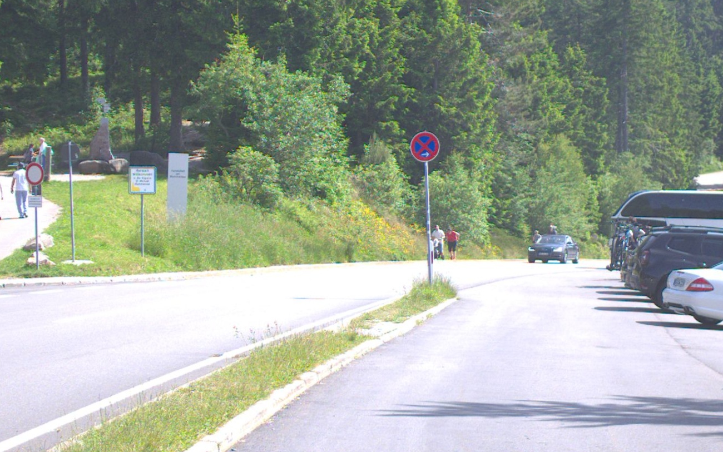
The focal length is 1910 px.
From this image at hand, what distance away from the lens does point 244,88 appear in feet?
261

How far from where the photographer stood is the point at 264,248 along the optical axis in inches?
2611

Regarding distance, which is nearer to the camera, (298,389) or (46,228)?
(298,389)

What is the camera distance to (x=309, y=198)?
79947 millimetres

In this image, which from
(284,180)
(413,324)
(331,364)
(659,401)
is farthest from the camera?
(284,180)

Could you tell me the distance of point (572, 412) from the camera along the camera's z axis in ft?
51.2

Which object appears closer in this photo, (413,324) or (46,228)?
(413,324)

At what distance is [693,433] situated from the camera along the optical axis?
1410 cm

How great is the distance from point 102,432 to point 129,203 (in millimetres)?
53960

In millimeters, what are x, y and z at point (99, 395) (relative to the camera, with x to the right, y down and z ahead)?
(-2192, 1406, 15941)

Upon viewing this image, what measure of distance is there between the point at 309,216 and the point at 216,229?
51.9 feet

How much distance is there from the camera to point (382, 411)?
1528 cm

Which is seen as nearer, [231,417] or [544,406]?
[231,417]

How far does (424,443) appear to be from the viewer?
42.7 ft

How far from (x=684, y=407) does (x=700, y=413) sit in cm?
67

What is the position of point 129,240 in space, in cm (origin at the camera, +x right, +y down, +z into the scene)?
(-713, 45, 5855)

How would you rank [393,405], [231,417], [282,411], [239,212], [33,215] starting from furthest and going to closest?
[239,212], [33,215], [393,405], [282,411], [231,417]

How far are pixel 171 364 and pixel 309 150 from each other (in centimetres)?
6034

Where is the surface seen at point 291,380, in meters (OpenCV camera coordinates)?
(-0.60, 1.31, 16.36)

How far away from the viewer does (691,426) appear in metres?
14.7

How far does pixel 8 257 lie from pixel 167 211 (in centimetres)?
1732

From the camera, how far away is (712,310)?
3234 centimetres

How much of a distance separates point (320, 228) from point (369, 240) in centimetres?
350
